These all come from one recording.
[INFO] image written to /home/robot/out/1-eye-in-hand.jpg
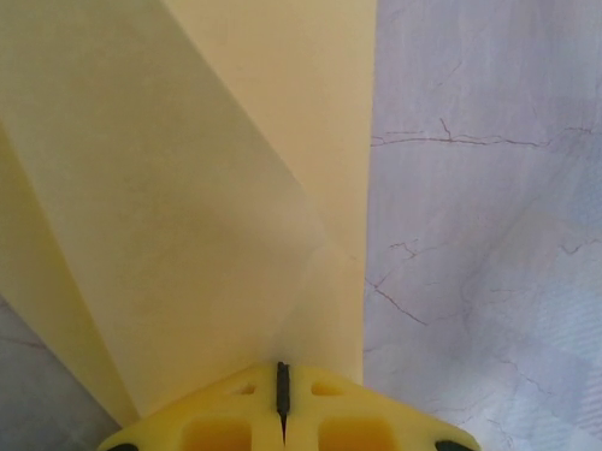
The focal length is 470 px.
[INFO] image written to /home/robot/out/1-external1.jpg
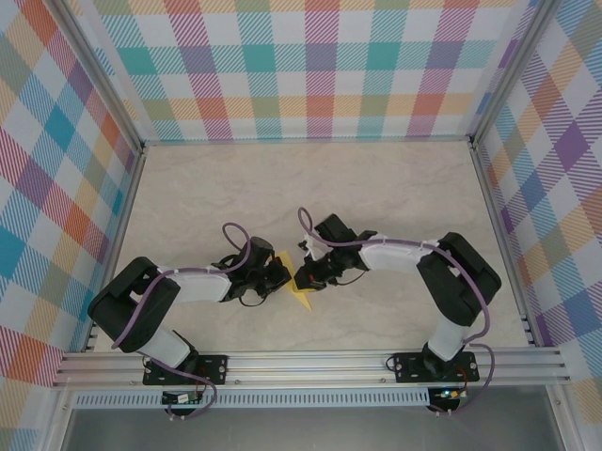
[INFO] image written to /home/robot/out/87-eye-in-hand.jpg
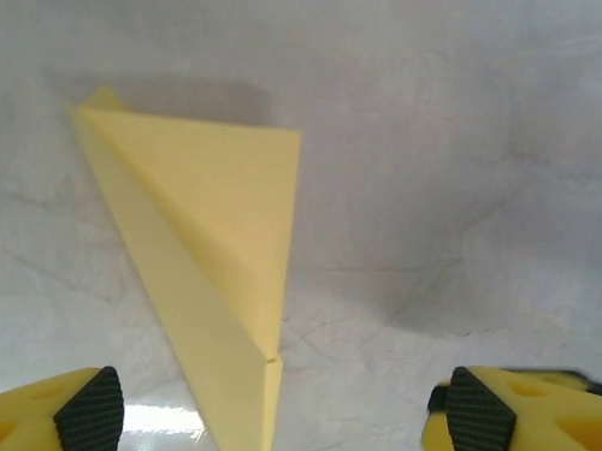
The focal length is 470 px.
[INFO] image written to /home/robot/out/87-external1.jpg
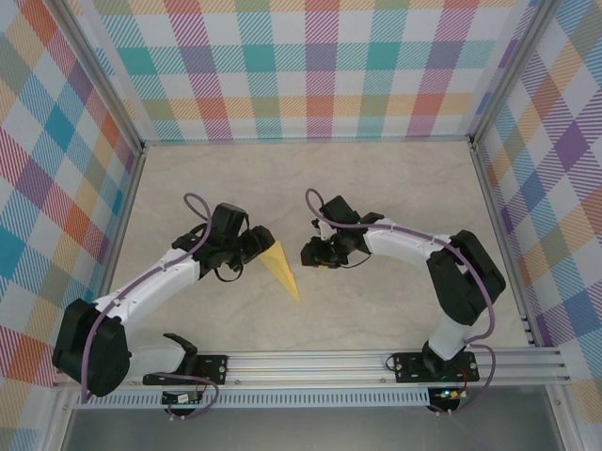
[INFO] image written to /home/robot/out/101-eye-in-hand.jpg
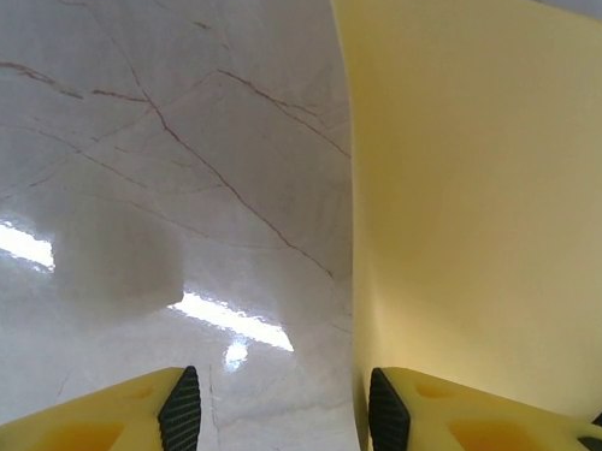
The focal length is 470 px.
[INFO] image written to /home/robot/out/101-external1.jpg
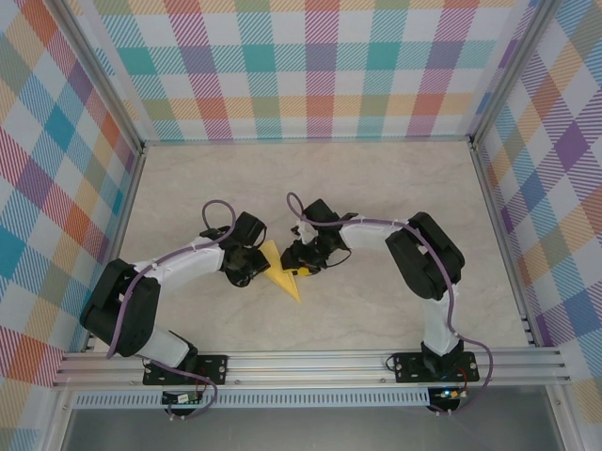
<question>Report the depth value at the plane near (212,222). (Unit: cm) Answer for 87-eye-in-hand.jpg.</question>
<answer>19.4</answer>
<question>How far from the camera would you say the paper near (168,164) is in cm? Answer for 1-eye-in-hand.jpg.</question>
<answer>6.7</answer>
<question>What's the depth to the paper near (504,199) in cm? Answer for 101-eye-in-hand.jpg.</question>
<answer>12.4</answer>
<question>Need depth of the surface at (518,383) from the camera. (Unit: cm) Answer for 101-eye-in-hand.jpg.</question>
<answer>15.7</answer>
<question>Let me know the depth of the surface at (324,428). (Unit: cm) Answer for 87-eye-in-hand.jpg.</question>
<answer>25.7</answer>
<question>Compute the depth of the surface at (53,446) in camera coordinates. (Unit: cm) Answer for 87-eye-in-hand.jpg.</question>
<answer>6.8</answer>
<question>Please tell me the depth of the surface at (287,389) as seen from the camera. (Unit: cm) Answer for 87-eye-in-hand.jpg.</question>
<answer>23.7</answer>
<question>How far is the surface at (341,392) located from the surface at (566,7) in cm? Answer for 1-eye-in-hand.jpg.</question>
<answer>12.9</answer>
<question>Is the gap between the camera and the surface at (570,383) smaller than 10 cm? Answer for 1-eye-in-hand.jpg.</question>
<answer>no</answer>
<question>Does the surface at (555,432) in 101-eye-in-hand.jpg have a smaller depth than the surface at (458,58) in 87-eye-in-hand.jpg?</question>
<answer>yes</answer>
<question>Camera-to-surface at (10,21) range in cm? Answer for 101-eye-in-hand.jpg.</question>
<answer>7.7</answer>
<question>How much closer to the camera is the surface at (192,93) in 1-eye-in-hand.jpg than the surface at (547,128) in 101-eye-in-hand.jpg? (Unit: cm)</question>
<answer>5.3</answer>
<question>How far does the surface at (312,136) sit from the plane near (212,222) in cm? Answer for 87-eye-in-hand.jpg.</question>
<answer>6.4</answer>
